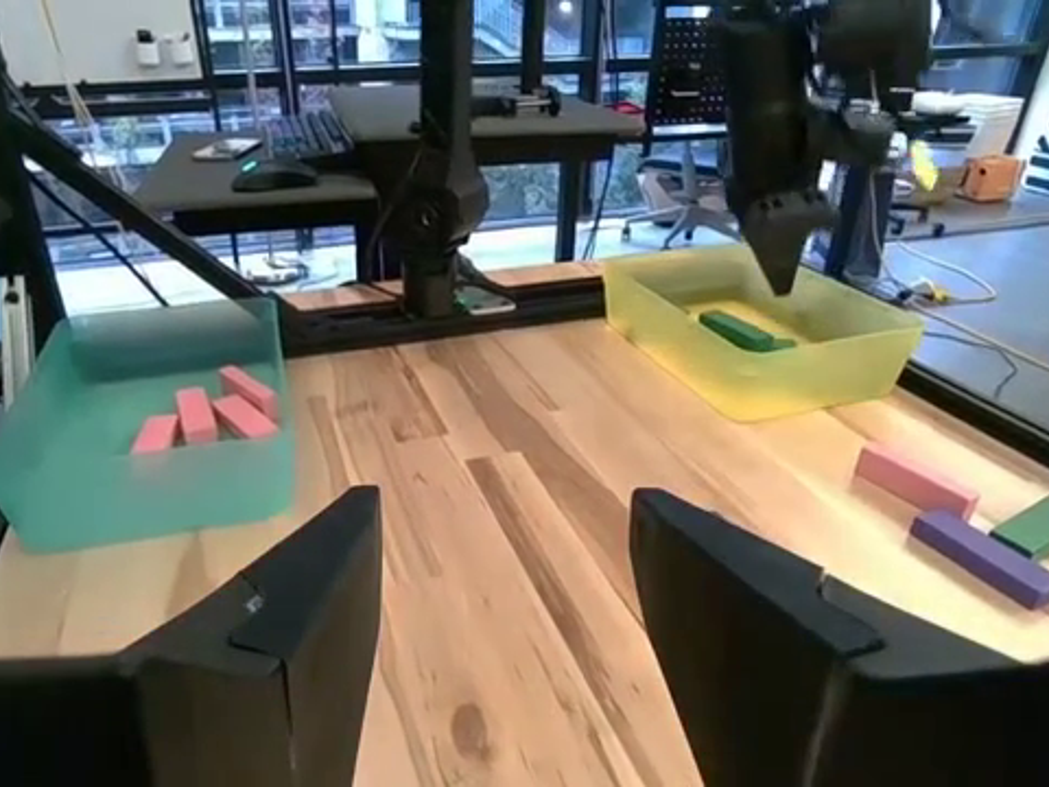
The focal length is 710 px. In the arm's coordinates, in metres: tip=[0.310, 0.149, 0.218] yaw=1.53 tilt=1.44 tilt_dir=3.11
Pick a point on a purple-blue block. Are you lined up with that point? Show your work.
Purple-blue block: pixel (956, 538)
Where the gripper would land if lowered straight down: below the image
Offset right in the image ≈ 0.284 m
Offset up in the image ≈ 0.252 m
Image right, in the arm's axes = (cos(yaw), sin(yaw)) = (cos(1.53), sin(1.53)) = (0.041, 0.999)
Image up, in the arm's axes = (-sin(yaw), cos(yaw)) = (-0.999, 0.041)
Move = offset right × image right + offset up × image up = 0.284 × (0.041, 0.999) + 0.252 × (-0.999, 0.041) = (-0.240, 0.294) m
New position = tip + move = (0.310, 0.149) + (-0.240, 0.294) = (0.070, 0.443) m
Distance to move = √((-0.240)² + 0.294²) = 0.380 m
Lined up (within 0.02 m)? 0.380 ≥ 0.02, so no
